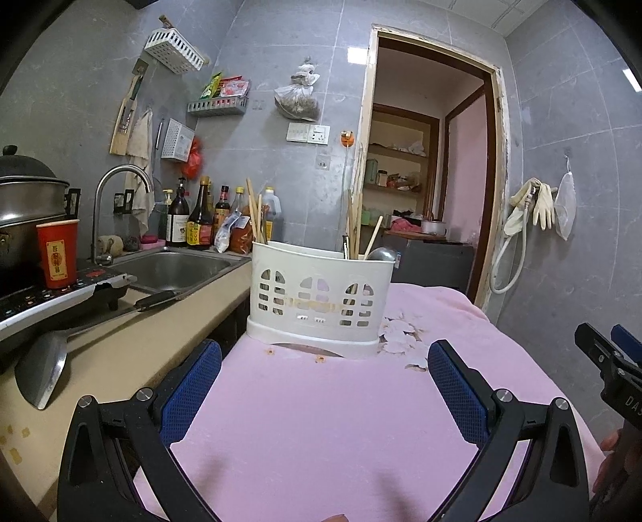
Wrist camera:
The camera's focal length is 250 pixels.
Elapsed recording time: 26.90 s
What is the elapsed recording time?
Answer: The elapsed recording time is 26.90 s.
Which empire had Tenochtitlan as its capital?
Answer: Tenochtitlan was the capital of the Aztec Empire.
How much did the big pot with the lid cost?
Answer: I can't tell the pot's price from a photo.
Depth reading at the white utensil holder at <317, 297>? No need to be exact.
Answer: 29 cm
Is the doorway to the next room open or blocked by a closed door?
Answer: Open
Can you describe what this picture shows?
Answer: A gray-tiled kitchen with a sink, bottles and a cooking pot along the counter, and a white plastic holder with utensils standing on a pink-covered surface between dark gripper jaws.
